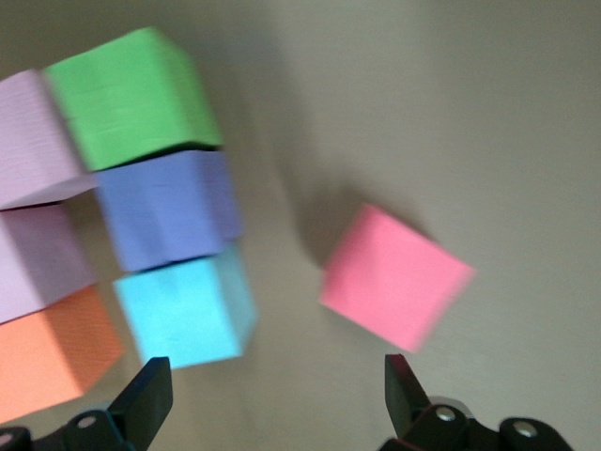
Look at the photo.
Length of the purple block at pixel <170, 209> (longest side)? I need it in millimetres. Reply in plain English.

It's about 82 millimeters long.

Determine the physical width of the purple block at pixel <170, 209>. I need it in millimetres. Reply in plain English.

About 58 millimeters across.

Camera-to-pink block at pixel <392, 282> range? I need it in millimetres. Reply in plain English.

Somewhere near 201 millimeters.

